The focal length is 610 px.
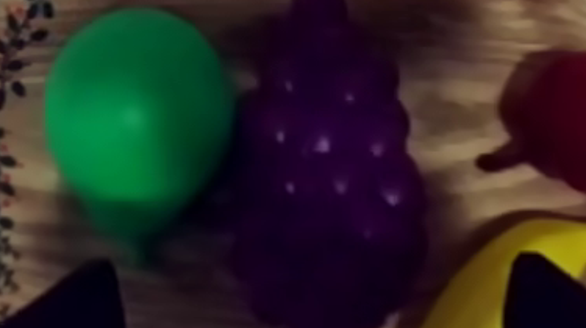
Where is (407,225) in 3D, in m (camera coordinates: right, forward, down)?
(0.034, 0.179, 0.019)

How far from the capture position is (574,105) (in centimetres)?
17.2

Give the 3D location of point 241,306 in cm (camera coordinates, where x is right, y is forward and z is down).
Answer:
(-1.9, 22.1, 5.3)

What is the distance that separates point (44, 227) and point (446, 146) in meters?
0.156

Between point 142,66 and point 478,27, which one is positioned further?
point 478,27

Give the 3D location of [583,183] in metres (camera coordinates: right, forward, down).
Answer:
(0.094, 0.182, 0.007)

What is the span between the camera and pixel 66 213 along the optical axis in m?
0.223

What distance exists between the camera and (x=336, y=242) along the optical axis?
174 millimetres

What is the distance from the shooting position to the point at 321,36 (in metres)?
0.178

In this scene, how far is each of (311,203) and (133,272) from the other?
89mm

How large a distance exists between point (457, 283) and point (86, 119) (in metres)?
0.128

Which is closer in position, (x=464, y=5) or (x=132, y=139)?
(x=132, y=139)

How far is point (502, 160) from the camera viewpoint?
210 millimetres

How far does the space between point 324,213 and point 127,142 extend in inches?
2.33

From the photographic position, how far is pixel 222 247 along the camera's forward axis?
221mm

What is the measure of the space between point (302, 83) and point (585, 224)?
0.373 ft

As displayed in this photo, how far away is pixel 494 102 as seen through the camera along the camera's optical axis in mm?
211

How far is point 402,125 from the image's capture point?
18.1 centimetres

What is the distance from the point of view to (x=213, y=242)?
0.726ft

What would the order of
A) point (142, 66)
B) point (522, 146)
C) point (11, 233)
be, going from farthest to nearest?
1. point (11, 233)
2. point (522, 146)
3. point (142, 66)

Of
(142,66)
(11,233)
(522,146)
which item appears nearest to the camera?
(142,66)

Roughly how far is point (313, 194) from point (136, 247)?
84 mm

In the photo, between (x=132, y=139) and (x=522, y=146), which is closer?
(x=132, y=139)
